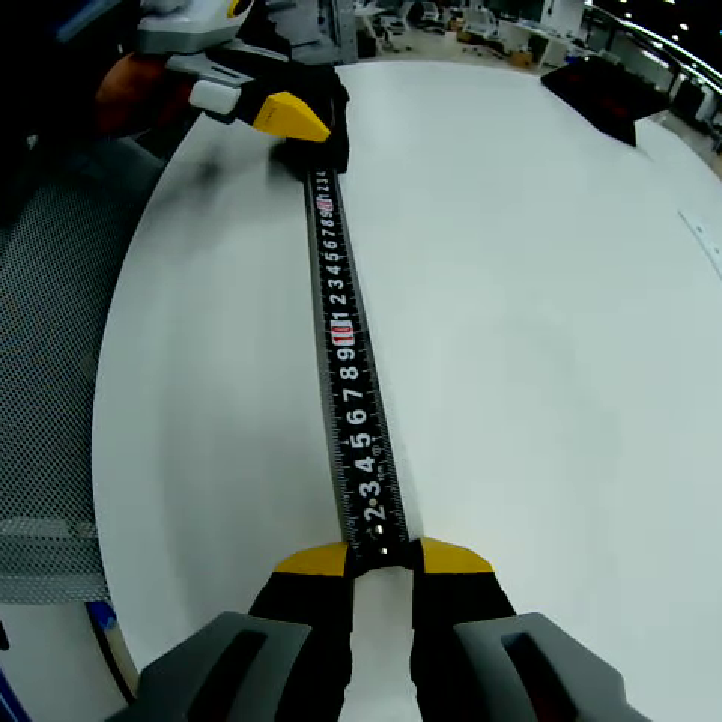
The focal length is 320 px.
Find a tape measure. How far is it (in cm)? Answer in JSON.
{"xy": [361, 458], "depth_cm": 11.8}
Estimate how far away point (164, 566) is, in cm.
11.7
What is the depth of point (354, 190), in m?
0.194
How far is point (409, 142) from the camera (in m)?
0.213
